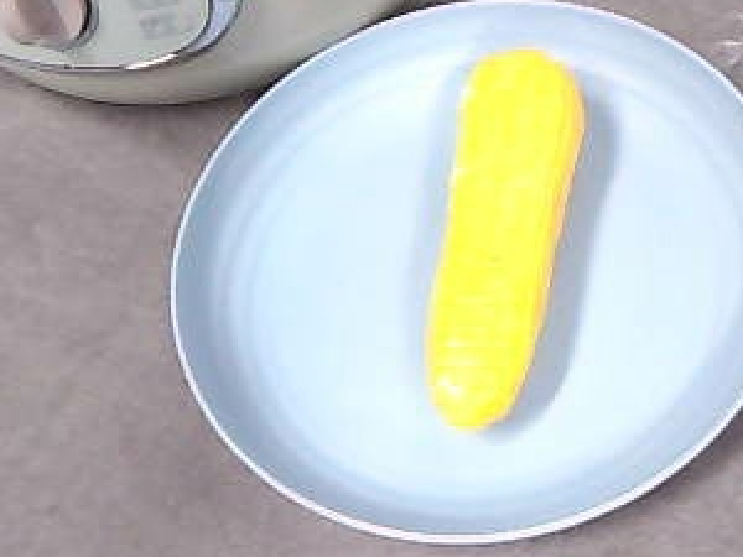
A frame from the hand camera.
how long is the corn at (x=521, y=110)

Roughly 13 cm

